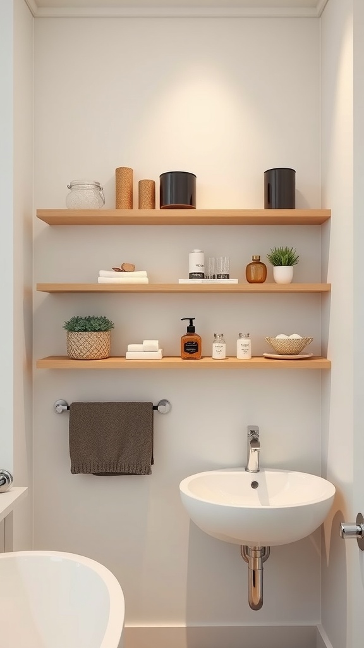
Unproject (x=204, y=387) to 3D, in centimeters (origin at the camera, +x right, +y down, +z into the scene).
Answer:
(10, 28, 222)

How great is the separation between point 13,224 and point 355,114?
51.0 inches

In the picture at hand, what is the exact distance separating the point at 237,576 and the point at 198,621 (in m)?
0.25

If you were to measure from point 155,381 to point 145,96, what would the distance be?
4.03 ft

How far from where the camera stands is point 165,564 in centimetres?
221

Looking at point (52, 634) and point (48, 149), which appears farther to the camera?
point (48, 149)

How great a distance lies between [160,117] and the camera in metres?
2.21

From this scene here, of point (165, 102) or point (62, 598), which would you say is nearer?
point (62, 598)

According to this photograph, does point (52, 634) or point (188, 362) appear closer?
point (52, 634)

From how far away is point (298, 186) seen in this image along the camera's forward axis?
87.7 inches

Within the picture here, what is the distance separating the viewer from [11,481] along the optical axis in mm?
1866

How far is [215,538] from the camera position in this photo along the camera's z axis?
2109mm

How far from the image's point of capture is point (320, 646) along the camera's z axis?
7.00 feet

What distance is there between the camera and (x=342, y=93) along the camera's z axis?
1.90m

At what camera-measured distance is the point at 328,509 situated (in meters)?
1.85

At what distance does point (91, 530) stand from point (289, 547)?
858mm

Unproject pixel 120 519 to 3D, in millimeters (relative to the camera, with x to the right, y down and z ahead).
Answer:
(-266, 846, 2213)

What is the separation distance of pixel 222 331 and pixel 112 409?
57 centimetres

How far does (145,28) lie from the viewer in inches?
86.7

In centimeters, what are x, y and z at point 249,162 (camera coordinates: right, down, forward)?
(29, -70, 222)

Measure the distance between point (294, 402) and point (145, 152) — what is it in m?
1.26
